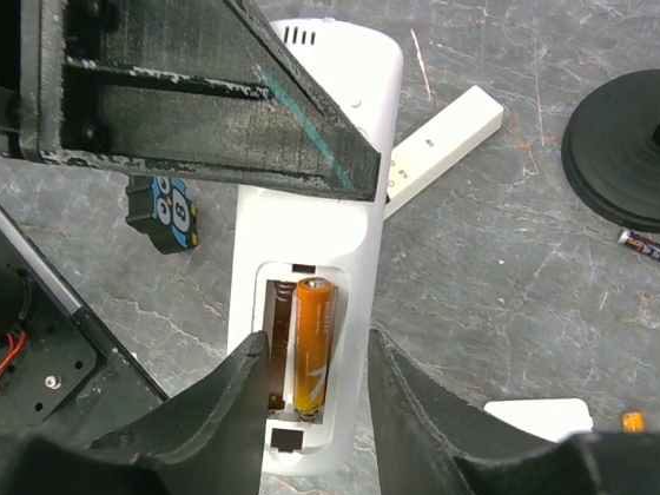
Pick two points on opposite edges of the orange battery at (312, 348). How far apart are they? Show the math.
Physical size: about 4.5 cm
Opposite edges: (312, 419), (314, 277)
Size in the image = sqrt((314 - 312)^2 + (419 - 277)^2) = 142 px
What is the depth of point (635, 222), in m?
0.316
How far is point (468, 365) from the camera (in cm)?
32.0
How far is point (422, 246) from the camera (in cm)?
35.0
